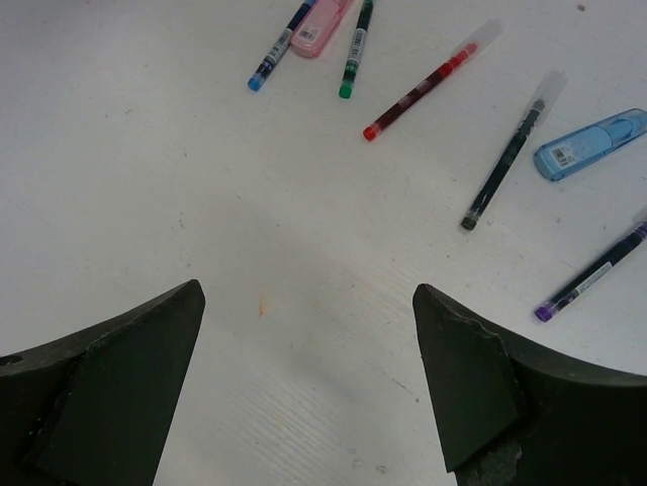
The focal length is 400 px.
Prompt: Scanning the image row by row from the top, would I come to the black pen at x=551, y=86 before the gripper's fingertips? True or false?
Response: true

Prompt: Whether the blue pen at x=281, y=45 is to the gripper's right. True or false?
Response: false

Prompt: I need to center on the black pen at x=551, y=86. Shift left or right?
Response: right

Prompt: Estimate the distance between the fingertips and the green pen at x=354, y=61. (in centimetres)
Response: 23.0 centimetres

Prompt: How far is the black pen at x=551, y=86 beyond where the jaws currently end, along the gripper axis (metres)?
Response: 0.202 metres

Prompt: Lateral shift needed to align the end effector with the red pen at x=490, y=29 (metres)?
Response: right 0.137 metres

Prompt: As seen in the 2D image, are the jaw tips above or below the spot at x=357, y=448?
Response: above

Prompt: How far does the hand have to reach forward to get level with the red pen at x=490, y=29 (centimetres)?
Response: 24.9 centimetres

